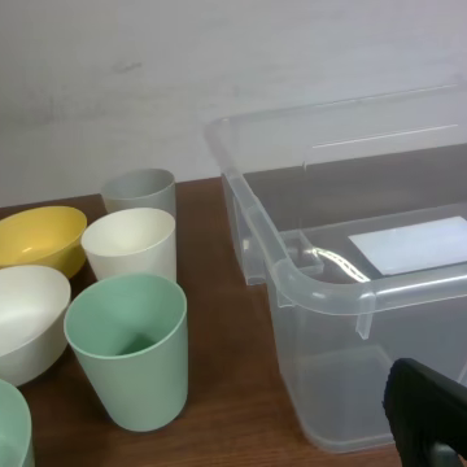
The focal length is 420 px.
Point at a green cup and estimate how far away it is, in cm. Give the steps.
Position in the image: (126, 319)
Endpoints: (124, 275), (128, 430)
Size in pixels = √((128 - 124)² + (430 - 275)²) = 155 px
Real size ≈ 9.8 cm
Depth = focal length · real size / size in pixels = 420 · 9.8 / 155 = 26.6 cm
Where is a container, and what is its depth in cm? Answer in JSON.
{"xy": [443, 175], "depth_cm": 43.9}
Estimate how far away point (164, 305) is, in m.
0.28
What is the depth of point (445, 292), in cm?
16.6
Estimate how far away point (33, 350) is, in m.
0.30
